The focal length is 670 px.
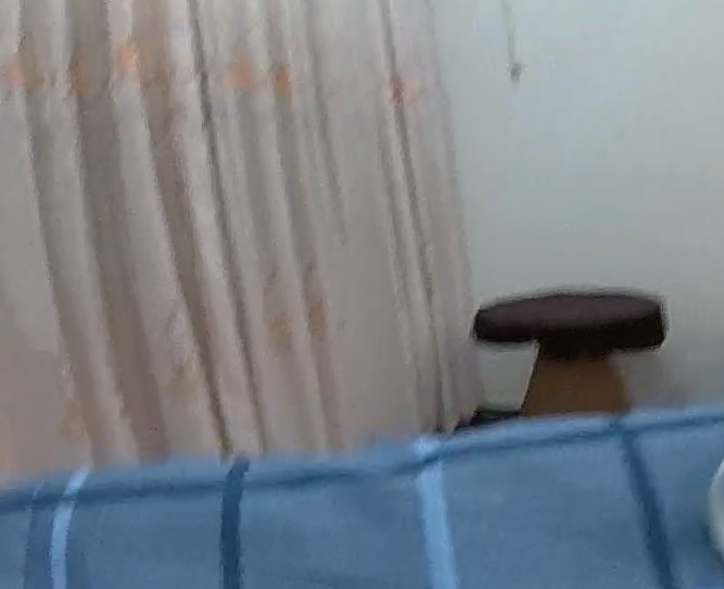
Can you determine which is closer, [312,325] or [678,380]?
[312,325]

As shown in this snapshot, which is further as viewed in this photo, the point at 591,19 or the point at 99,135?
the point at 591,19

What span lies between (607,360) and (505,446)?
1805mm

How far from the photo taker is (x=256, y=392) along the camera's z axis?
65.46 inches

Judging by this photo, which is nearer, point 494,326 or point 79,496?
point 79,496

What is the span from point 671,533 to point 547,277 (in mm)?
2322

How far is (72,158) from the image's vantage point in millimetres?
1282

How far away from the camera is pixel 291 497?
0.328 metres

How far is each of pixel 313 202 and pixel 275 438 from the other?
0.697 meters

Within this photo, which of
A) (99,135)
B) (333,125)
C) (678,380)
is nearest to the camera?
(99,135)

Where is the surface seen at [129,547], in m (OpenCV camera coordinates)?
(-0.126, 0.127, 0.320)

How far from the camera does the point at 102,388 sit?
4.331ft

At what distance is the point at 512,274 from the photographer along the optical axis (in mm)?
2590

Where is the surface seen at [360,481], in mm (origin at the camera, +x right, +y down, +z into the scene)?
(-1, 94, 328)

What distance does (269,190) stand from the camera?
1761 millimetres

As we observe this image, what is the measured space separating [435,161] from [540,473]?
2.245 m

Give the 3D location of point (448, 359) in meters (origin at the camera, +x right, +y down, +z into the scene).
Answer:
(0.327, 0.242, 2.494)

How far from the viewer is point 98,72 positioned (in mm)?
1337

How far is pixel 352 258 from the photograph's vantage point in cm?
211.3

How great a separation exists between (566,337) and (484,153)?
0.946m

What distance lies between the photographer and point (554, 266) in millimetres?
2504

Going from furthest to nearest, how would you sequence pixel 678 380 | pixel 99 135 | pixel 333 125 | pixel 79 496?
pixel 678 380 → pixel 333 125 → pixel 99 135 → pixel 79 496

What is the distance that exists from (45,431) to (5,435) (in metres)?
0.084
